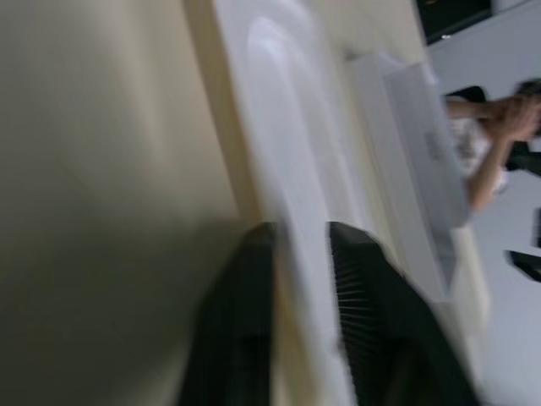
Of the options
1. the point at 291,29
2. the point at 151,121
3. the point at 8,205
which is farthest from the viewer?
the point at 291,29

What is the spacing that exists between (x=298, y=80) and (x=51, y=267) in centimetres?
13.9

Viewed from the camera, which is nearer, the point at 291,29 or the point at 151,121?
the point at 151,121

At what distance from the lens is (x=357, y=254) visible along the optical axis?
0.079 m

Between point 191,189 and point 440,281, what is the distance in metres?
0.252

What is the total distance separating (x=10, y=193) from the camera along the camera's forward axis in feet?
0.212

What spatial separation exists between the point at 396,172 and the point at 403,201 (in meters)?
0.025

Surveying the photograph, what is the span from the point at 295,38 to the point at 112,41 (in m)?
0.111

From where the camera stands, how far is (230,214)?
107 millimetres

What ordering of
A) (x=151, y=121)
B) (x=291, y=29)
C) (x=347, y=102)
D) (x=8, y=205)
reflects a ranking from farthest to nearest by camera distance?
(x=347, y=102) > (x=291, y=29) > (x=151, y=121) > (x=8, y=205)

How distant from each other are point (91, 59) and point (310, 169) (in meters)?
0.104

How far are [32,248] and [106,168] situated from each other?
23 mm

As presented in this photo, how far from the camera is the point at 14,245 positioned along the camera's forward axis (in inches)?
2.59

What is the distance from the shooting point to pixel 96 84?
0.266 ft

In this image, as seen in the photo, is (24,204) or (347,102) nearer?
(24,204)

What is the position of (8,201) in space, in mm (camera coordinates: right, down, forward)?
(-52, -1, 64)

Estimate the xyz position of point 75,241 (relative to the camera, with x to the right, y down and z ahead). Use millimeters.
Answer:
(-43, 8, 73)

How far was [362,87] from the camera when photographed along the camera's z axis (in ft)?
0.859

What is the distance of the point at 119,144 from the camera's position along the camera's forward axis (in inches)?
3.22

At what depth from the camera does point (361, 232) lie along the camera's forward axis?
9.2cm

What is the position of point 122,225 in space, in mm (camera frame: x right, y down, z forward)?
(-35, 5, 80)

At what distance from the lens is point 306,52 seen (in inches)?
7.10

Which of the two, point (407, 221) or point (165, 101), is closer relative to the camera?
point (165, 101)
